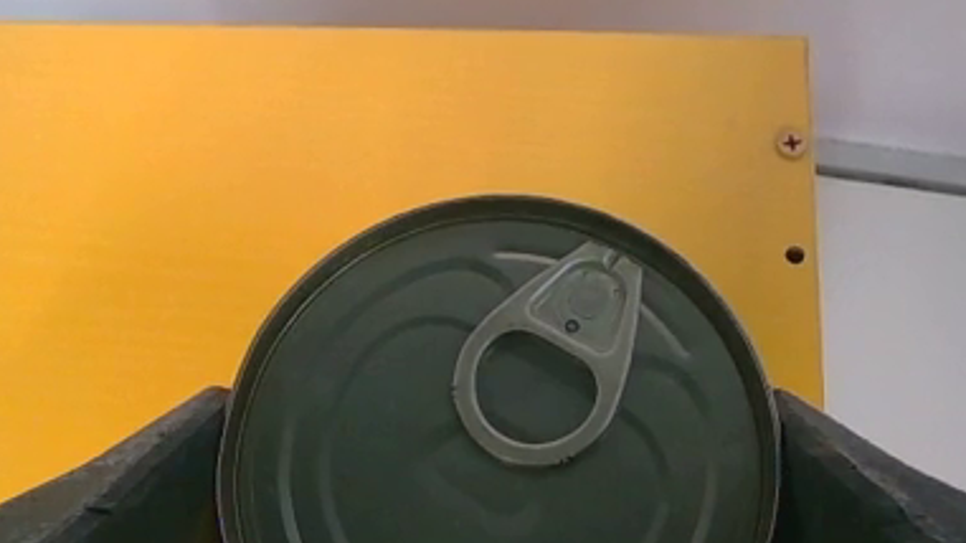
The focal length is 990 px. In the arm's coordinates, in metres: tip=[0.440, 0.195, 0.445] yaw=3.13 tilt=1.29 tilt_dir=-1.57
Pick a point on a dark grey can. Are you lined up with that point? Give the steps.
Dark grey can: at (495, 473)
Spot straight below the gripper: (495, 405)
Gap right in the image ≈ 0.002 m
Gap up in the image ≈ -0.014 m
Image right, in the arm's axes = (cos(yaw), sin(yaw)) = (cos(3.13), sin(3.13)) = (-1.000, 0.012)
Image up, in the arm's axes = (-sin(yaw), cos(yaw)) = (-0.012, -1.000)
Move = gap right · image right + gap up · image up = 0.002 · (-1.000, 0.012) + (-0.014) · (-0.012, -1.000) = (-0.002, 0.014) m
Target = tip + move = (0.440, 0.195) + (-0.002, 0.014) = (0.438, 0.209) m
Distance to move = √((-0.002)² + 0.014²) = 0.014 m
Lined up (within 0.02 m)? 0.014 < 0.02, so yes
